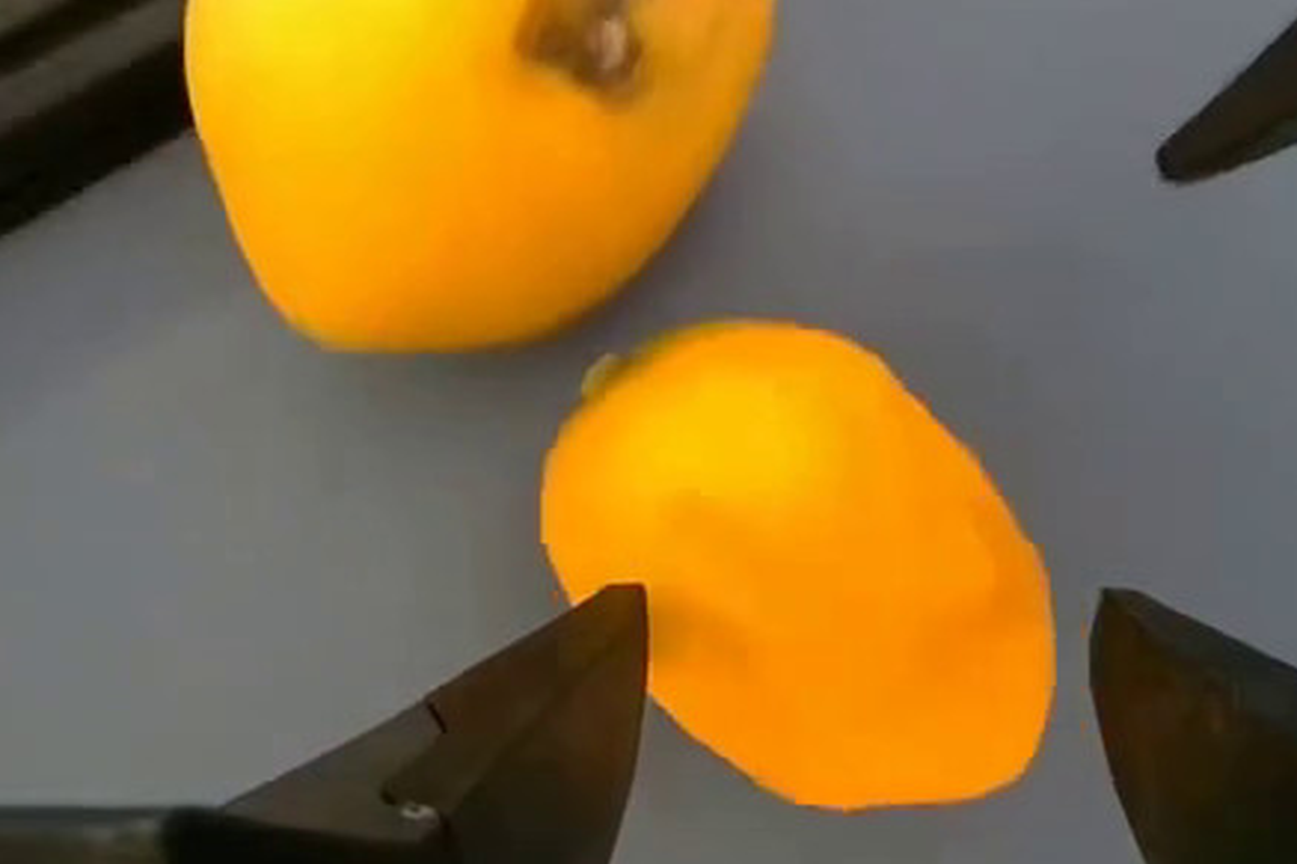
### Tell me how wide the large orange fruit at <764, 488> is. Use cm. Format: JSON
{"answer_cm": 5.0}

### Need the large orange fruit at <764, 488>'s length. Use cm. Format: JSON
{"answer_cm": 7.2}

